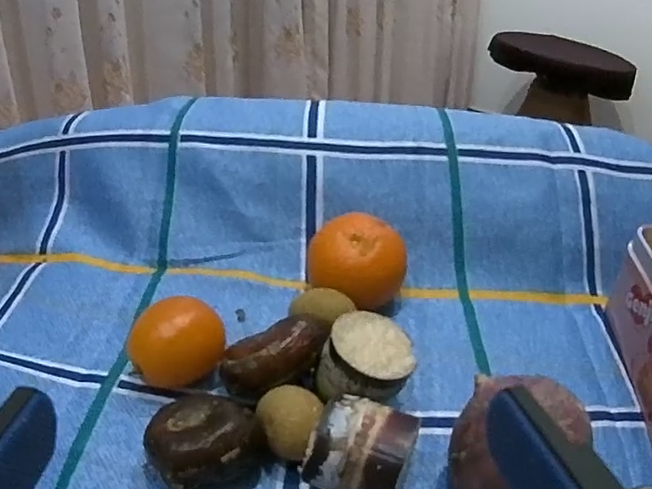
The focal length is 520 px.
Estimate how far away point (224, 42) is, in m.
1.17
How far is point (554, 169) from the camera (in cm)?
25.8
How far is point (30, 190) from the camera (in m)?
0.31
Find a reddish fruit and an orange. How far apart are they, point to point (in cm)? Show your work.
Reddish fruit: at (474, 458), depth ~ 14.0 cm
Orange: at (357, 259), depth ~ 22.7 cm
Gap in the image plane ~ 6.3 cm
Depth gap = 22.7 - 14.0 = 8.7 cm
Total distance = sqrt(gap in the image plane**2 + depth gap**2) = sqrt(6.3**2 + 8.7**2) = 10.7 cm
